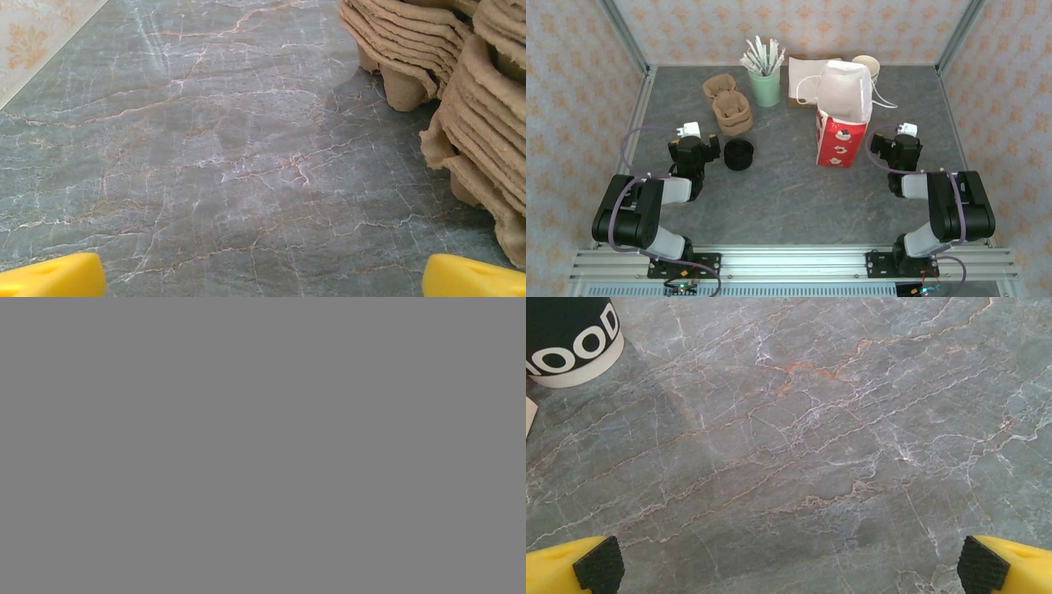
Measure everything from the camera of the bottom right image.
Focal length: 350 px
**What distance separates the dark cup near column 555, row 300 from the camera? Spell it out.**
Six inches.

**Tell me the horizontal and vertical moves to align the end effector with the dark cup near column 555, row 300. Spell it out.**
Left: four inches, up: two inches.

